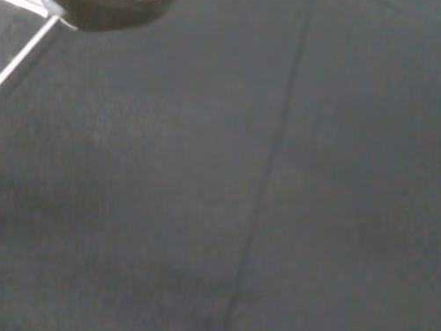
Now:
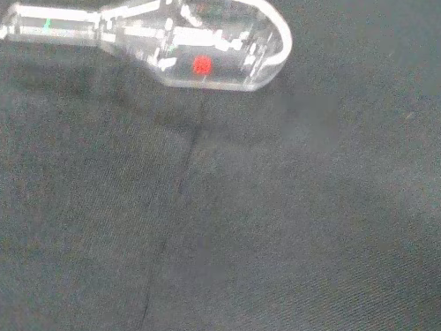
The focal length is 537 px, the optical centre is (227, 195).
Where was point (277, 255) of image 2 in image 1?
out of view
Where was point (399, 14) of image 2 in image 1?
[368, 209]
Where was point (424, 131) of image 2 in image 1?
[379, 301]
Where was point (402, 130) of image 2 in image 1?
[365, 299]
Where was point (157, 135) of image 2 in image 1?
[210, 297]
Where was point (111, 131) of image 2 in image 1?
[182, 294]
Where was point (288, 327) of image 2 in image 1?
out of view
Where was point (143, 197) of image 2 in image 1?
out of view
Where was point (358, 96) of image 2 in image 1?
[338, 272]
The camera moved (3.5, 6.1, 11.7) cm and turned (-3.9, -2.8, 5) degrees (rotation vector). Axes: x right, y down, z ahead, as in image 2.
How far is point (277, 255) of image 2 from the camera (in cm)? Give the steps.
In image 1: out of view, so can't triangulate
Depth ~ 18.3 cm
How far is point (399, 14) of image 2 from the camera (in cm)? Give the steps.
In image 1: (368, 209)
Lens distortion: small
Corrected for the turn = (368, 209) rotated by (3.9, 2.8, -5) degrees = (396, 159)
Parallax in y = 159 - 14 = 145 px
Pixels from centre = 159 - 195 = -36 px
Depth = (focal length * move down - pixels from centre * move ahead) / parallax = (537 * 6.1 - (-36) * 11.7) / 145 = (3275.7 - (-421.2)) / 145 = 3696.9 / 145 = 25.5 cm
